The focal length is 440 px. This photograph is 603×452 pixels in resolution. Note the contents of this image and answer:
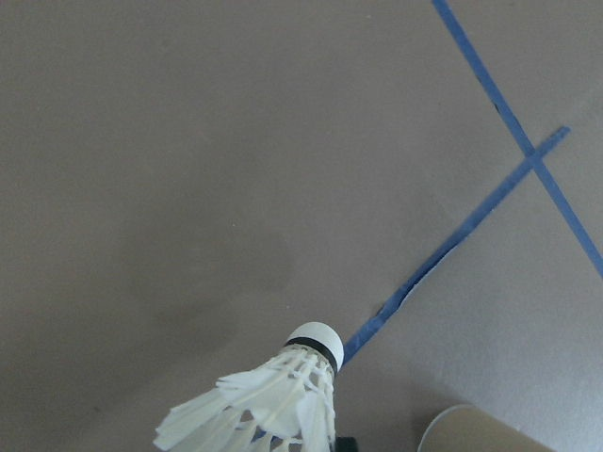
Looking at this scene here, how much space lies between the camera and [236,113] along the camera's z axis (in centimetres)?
24.3

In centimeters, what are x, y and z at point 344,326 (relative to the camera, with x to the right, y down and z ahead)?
(2.6, 5.6, 26.8)

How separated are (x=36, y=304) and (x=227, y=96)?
5.63 inches

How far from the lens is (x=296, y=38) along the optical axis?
254mm

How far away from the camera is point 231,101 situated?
0.795 ft

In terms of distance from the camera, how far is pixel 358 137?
268mm

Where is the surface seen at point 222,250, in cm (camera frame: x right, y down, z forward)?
(-4.3, 0.9, 24.3)

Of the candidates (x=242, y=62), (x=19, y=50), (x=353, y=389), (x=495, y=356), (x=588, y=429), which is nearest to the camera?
(x=19, y=50)

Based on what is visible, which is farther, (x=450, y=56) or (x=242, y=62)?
(x=450, y=56)

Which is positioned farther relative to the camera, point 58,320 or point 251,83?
point 251,83

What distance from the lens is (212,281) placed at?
9.51 inches

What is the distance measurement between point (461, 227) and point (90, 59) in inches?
9.36

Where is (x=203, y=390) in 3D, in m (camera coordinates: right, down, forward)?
(-0.053, 0.085, 0.242)

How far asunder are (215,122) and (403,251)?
138 mm

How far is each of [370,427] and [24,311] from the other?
0.671 ft

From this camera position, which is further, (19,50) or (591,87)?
(591,87)

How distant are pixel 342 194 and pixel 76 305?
15.5cm

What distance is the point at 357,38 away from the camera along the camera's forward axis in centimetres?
26.6

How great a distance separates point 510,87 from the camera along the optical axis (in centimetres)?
30.6

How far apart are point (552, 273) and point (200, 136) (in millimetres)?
264

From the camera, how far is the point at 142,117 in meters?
0.23

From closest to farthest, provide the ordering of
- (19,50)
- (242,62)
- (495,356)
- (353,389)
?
(19,50) < (242,62) < (353,389) < (495,356)

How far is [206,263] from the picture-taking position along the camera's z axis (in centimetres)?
24.0
